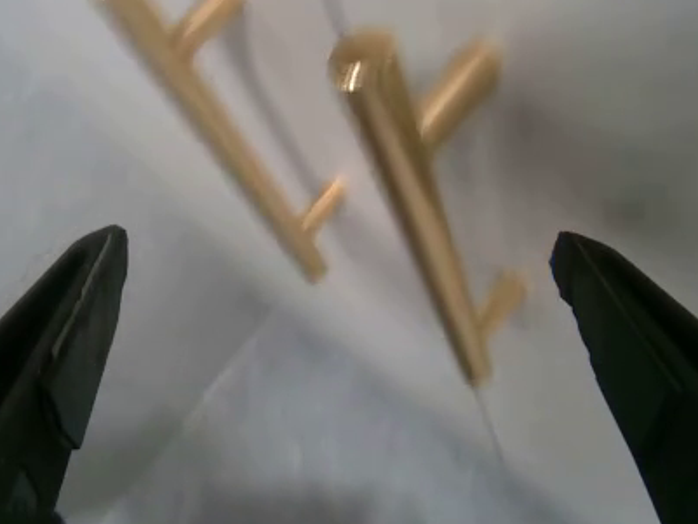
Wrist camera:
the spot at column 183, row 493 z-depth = 863 millimetres
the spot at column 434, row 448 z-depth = 780 millimetres
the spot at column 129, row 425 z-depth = 827 millimetres
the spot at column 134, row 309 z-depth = 726 millimetres
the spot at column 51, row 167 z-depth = 549 millimetres
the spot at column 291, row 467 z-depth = 828 millimetres
